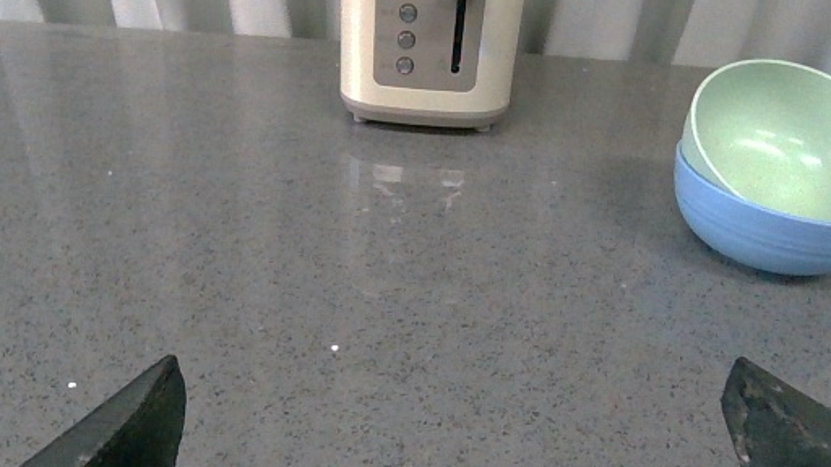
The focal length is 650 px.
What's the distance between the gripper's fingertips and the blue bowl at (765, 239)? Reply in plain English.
Close to 33.5 centimetres.
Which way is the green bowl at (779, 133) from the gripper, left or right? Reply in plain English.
I'm going with right.
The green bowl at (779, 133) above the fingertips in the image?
Yes.
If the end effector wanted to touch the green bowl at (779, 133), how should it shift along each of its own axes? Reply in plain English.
Go 26.3 centimetres right, 8.6 centimetres down and 34.5 centimetres forward.
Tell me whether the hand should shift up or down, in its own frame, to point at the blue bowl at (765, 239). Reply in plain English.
For pointing at the blue bowl at (765, 239), the required vertical shift in the gripper's frame is down.
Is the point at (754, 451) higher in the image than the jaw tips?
No.
